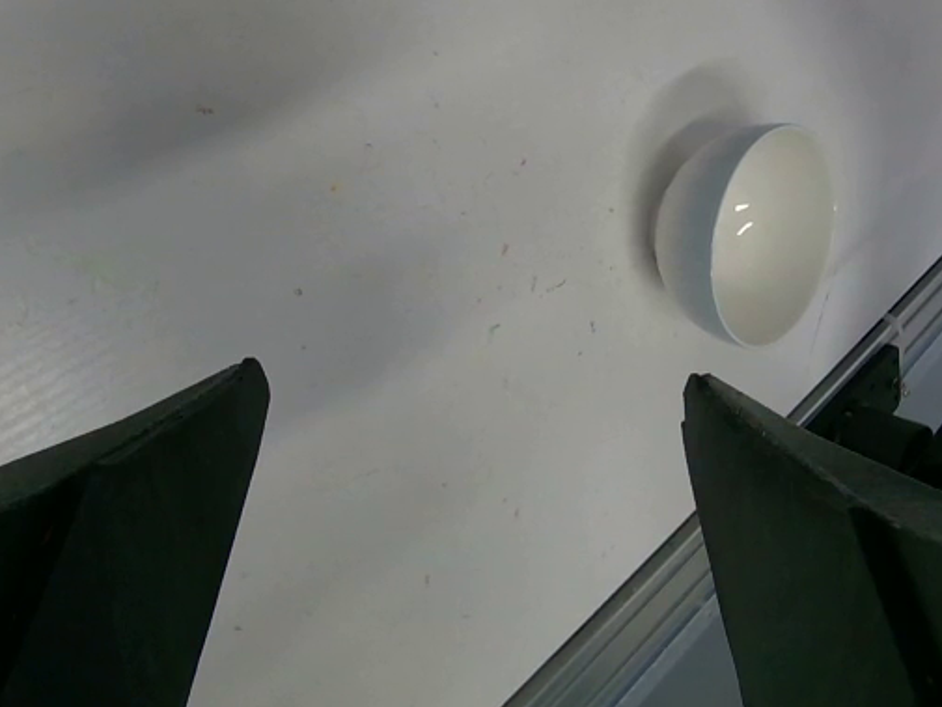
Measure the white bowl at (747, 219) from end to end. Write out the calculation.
Real size ≈ 11.3 cm
Edge pixels: (706, 329), (787, 126)
Size in pixels = √((787 − 706)² + (329 − 126)²) = 219 px
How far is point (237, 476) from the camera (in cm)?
13.5
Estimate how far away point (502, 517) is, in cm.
38.4
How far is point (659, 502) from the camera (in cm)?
47.4
